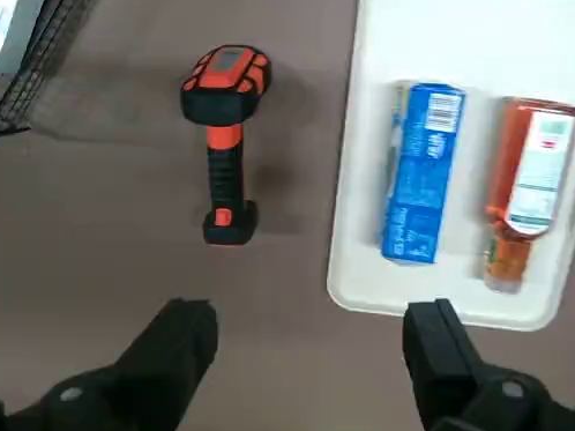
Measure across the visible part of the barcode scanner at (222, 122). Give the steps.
Actual size ≈ 19.9 cm
Opposite edges: (210, 243), (230, 45)
Size in pixels = √((230 - 210)² + (243 - 45)²) = 199 px
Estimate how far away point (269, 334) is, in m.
0.549
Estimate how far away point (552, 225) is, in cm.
49.3
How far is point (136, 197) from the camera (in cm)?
51.4
